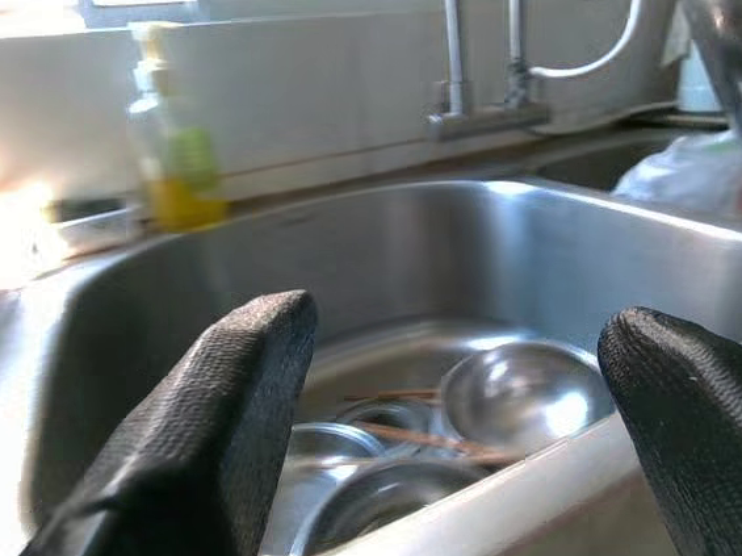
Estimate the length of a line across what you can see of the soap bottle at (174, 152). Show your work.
Actual span ≈ 18.8 cm
Edges: (140, 24), (195, 229)
Span in the image = √((195 - 140)² + (229 - 24)²) = 212 px
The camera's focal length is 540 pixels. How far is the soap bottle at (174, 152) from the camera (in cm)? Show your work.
Depth = focal length × actual span / span in the image = 540 × 18.8 / 212 = 47.9 cm
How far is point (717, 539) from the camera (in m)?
0.065
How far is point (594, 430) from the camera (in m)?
0.195
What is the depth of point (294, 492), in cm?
44.4
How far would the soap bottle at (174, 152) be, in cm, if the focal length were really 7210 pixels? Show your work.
Depth = focal length × actual span / span in the image = 7210 × 18.8 / 212 = 639.4 cm
